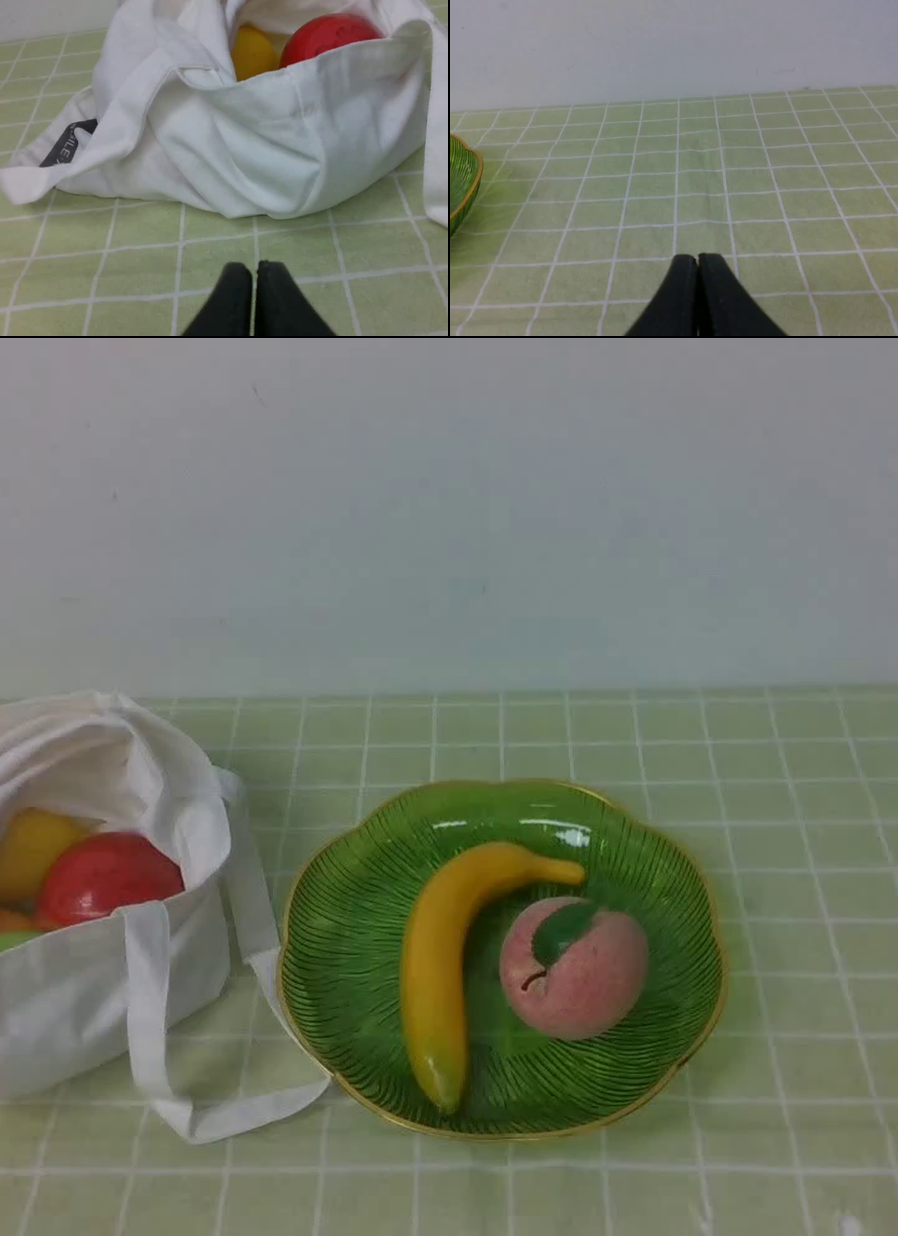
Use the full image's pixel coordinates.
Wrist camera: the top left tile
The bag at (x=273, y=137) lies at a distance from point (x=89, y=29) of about 39 cm.
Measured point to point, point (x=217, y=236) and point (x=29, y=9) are 38 cm apart.
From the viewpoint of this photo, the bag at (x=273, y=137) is 26 cm away.
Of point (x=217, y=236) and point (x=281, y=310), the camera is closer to point (x=281, y=310).
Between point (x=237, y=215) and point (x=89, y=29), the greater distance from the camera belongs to point (x=89, y=29).
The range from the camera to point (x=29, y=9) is 55 cm.
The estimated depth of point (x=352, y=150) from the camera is 27 cm.
